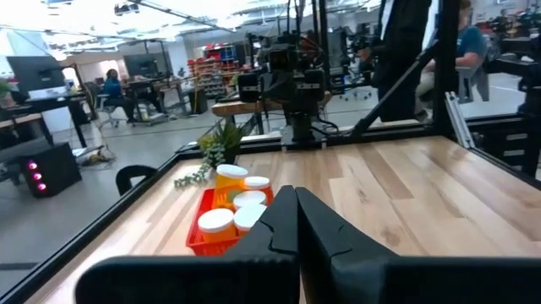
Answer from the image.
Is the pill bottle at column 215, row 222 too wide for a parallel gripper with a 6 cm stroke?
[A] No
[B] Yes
A
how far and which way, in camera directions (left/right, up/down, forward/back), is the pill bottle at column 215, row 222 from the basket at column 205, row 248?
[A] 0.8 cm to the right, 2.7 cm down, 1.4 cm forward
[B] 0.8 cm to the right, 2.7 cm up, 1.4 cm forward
B
